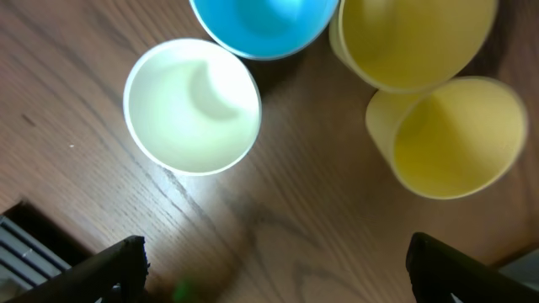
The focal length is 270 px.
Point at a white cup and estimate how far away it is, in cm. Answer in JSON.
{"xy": [194, 106], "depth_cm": 23.4}
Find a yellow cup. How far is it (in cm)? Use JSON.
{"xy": [448, 131], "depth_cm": 20.6}
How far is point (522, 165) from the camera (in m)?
0.256
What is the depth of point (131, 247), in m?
0.091
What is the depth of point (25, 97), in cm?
23.5
